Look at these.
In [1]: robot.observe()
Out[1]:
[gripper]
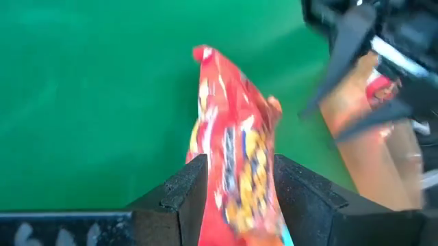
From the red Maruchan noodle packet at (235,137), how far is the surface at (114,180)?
8.3 cm.
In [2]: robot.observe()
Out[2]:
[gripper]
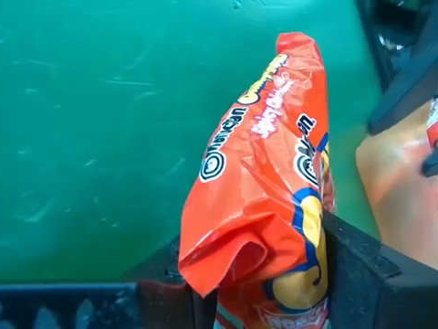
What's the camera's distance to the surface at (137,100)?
11.8 cm.
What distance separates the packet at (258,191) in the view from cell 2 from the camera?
6.2 cm.
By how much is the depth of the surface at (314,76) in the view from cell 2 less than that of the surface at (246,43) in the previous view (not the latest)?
14.6 cm.
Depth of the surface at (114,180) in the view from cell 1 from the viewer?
13.9 cm.
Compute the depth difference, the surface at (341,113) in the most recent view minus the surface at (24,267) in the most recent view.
20.3 cm.
